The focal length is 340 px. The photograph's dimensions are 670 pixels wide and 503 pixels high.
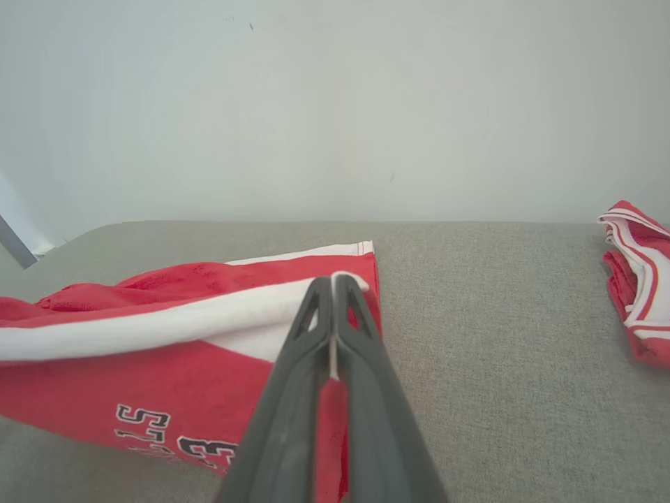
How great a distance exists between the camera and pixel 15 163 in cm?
92.0

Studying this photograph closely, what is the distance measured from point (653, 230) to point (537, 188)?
237 mm

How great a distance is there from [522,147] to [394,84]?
0.201m

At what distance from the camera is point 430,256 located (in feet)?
1.156

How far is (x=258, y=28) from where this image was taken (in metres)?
0.529

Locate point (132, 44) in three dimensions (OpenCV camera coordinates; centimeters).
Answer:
(-35.2, -36.0, 62.2)

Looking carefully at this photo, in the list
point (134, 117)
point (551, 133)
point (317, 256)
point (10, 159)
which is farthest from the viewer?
point (10, 159)

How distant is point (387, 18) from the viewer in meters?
0.464

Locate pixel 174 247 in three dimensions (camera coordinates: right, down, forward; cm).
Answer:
(-21.6, -0.5, 46.8)

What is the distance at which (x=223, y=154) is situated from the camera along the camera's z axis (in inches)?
26.31

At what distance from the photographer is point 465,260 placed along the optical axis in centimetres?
33.5

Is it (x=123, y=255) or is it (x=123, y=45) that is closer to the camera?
(x=123, y=255)

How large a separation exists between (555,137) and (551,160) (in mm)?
30

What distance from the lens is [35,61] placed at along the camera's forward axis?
28.42 inches

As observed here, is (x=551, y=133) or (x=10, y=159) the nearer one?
(x=551, y=133)

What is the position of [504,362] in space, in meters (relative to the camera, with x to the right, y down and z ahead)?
(0.117, 0.077, 0.227)

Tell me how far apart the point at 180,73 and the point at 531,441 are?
2.321 feet

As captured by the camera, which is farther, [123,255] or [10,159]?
[10,159]

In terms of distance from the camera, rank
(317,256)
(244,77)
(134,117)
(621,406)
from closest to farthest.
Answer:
(621,406)
(317,256)
(244,77)
(134,117)

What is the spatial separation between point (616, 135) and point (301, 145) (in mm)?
453

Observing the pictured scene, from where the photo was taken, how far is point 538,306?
266 mm

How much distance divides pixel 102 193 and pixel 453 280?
880 millimetres

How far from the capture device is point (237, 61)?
567 mm
